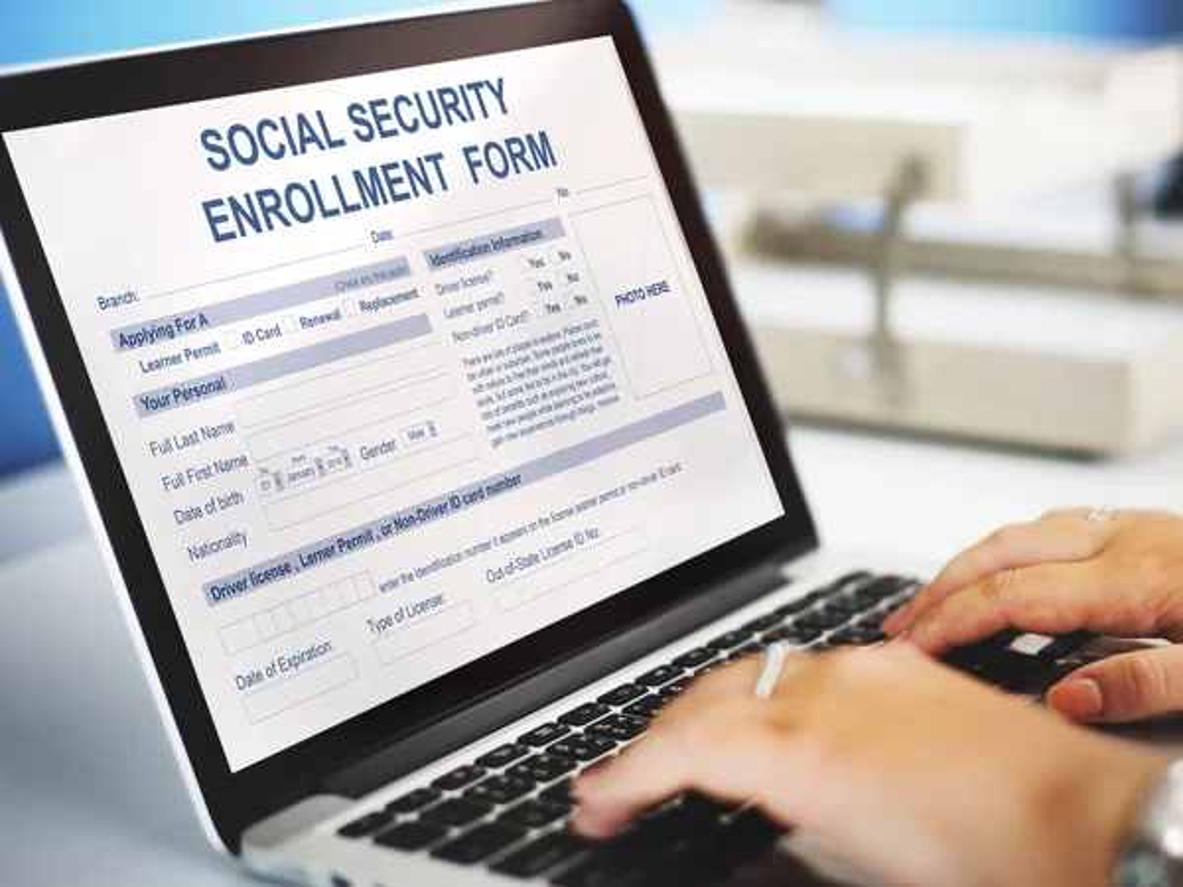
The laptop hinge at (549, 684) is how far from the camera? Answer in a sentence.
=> The scene depth at the laptop hinge at (549, 684) is 788 millimetres.
